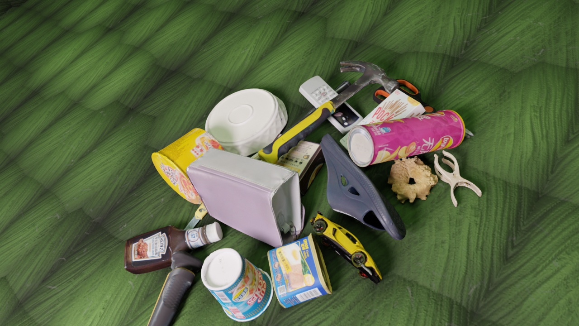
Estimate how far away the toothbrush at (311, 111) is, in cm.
90.3
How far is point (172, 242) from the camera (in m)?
0.79
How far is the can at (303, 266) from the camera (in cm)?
69.1
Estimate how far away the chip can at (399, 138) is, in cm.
71.8
